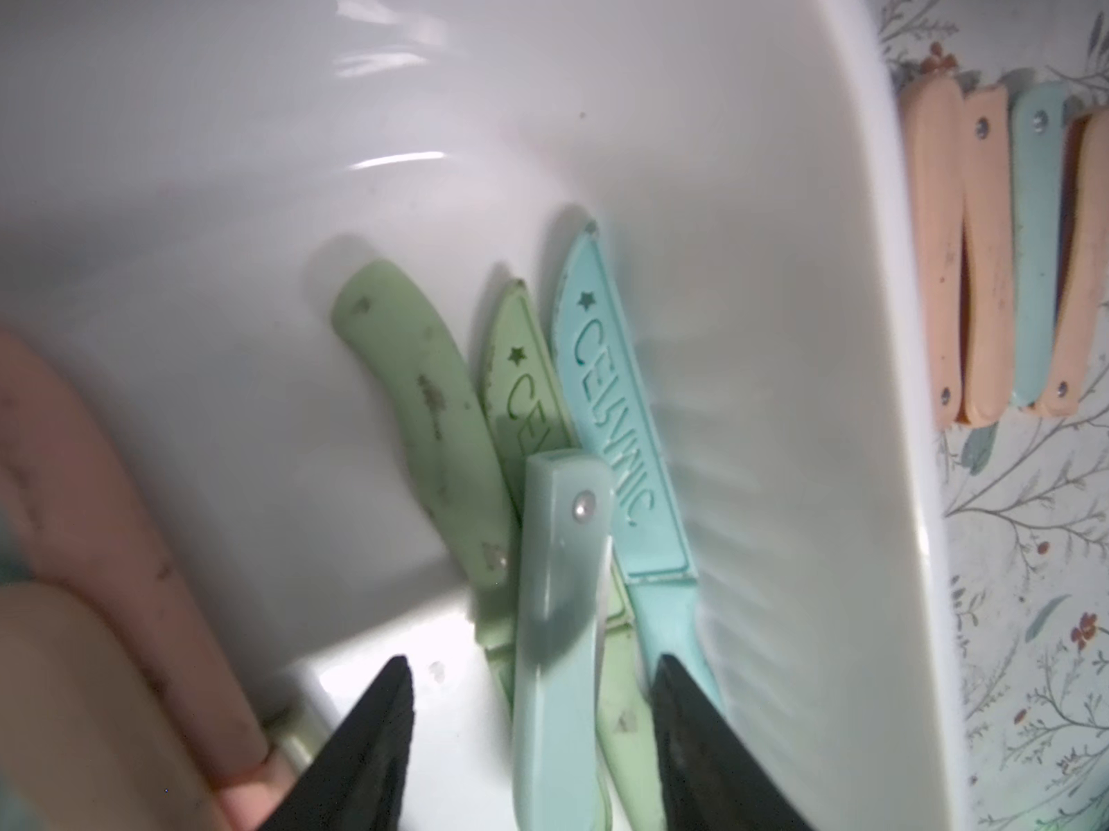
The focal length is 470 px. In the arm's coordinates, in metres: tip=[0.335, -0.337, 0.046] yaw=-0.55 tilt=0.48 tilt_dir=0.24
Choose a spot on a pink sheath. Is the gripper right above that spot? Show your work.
Pink sheath: at (10, 420)
Spot straight below the gripper: (511, 643)
Offset right in the picture ≈ -0.083 m
Offset up in the picture ≈ 0.053 m
Picture right, in the arm's axes = (cos(yaw), sin(yaw)) = (cos(-0.55), sin(-0.55)) = (0.853, -0.523)
Picture up, in the arm's axes = (-sin(yaw), cos(yaw)) = (0.523, 0.853)
Move = offset right · picture right + offset up · picture up = -0.083 · (0.853, -0.523) + 0.053 · (0.523, 0.853) = (-0.043, 0.089) m
Target = tip + move = (0.335, -0.337) + (-0.043, 0.089) = (0.292, -0.248) m
Length of the move = √((-0.043)² + 0.089²) = 0.099 m
Lined up (within 0.02 m)? 0.099 ≥ 0.02, so no
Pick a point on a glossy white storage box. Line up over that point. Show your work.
Glossy white storage box: at (138, 174)
Spot straight below the gripper: (511, 643)
Offset right in the picture ≈ -0.065 m
Offset up in the picture ≈ 0.092 m
Picture right, in the arm's axes = (cos(yaw), sin(yaw)) = (cos(-0.55), sin(-0.55)) = (0.853, -0.523)
Picture up, in the arm's axes = (-sin(yaw), cos(yaw)) = (0.523, 0.853)
Move = offset right · picture right + offset up · picture up = -0.065 · (0.853, -0.523) + 0.092 · (0.523, 0.853) = (-0.007, 0.112) m
Target = tip + move = (0.335, -0.337) + (-0.007, 0.112) = (0.328, -0.225) m
Length of the move = √((-0.007)² + 0.112²) = 0.112 m
Lined up already (within 0.02 m)? 0.112 ≥ 0.02, so no
